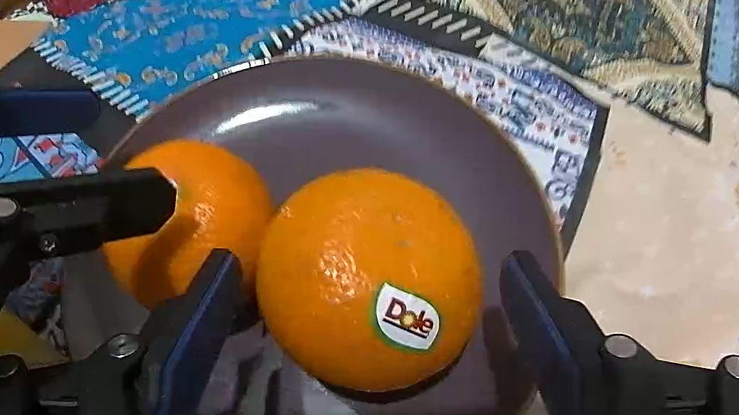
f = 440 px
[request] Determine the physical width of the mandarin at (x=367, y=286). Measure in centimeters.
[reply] Close to 6.3 cm.
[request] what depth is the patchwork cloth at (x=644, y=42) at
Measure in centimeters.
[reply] It's about 28.0 cm away.
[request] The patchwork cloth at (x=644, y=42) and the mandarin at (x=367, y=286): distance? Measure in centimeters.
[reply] That's roughly 29.7 cm.
